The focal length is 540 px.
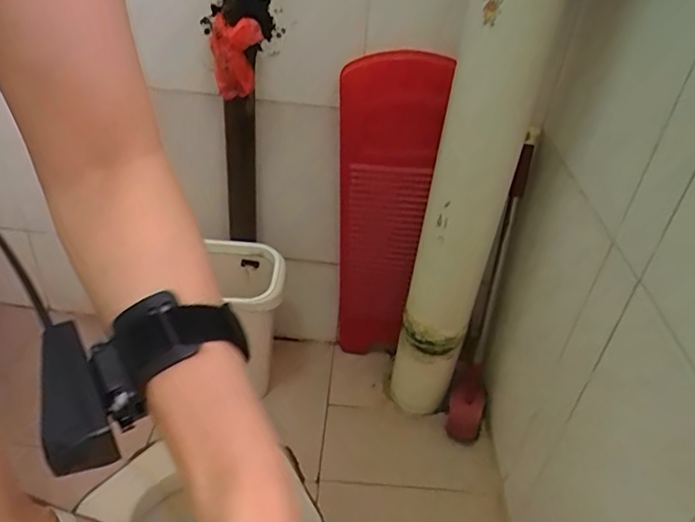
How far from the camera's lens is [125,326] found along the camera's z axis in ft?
0.85

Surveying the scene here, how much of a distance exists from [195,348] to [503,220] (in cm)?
70.5

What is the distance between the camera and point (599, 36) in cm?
68.4

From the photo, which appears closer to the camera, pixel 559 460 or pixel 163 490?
pixel 559 460

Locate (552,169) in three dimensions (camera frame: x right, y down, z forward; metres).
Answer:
(0.305, -0.136, 0.806)

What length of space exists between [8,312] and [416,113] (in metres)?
0.85

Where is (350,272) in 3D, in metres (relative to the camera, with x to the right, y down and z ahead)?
(0.005, 0.021, 1.009)

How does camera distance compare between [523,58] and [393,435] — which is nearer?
[523,58]

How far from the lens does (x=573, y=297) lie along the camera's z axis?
29.32 inches

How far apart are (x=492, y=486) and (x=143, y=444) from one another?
1.922ft

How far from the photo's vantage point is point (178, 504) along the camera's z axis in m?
0.88

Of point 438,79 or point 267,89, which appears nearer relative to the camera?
point 438,79

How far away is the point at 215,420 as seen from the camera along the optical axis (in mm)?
230

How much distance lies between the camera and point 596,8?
2.291 ft

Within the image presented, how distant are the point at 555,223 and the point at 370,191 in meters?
0.29

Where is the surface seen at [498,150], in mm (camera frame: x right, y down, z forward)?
(224, -164, 804)

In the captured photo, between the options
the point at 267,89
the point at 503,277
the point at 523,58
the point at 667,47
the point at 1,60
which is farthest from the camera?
the point at 503,277

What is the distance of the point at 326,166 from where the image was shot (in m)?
0.90

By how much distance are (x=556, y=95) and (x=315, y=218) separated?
42.7 cm

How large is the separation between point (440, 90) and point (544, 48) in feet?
0.46

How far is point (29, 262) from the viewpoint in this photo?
1.04m

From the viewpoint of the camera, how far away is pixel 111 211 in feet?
0.92

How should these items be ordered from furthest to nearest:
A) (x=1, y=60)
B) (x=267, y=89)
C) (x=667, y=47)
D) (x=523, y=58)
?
(x=267, y=89), (x=523, y=58), (x=667, y=47), (x=1, y=60)
